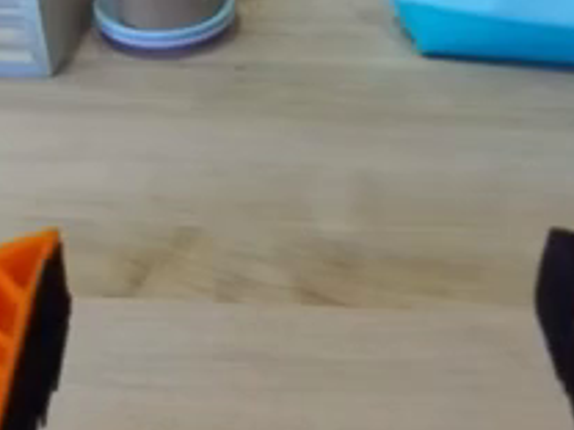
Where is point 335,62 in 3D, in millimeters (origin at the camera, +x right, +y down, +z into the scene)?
(26, -83, 544)

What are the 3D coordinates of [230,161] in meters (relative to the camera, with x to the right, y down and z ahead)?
(-0.027, -0.025, 0.476)

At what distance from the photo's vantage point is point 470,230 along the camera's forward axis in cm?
43.6

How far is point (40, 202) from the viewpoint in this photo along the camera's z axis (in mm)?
454

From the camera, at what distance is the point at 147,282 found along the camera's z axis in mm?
413

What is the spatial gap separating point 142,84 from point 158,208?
0.10 metres

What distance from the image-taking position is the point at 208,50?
55.5 centimetres

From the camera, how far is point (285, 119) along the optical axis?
502mm

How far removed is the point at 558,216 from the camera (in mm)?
444

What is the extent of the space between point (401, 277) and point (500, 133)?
0.12 m

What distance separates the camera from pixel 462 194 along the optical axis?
45.6 cm

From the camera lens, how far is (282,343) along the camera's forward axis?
1.269 ft

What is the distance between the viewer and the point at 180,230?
0.44m

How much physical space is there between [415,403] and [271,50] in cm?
25.4

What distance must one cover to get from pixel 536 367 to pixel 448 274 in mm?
58

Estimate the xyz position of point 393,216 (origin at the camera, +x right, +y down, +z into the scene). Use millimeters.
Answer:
(47, 1, 445)
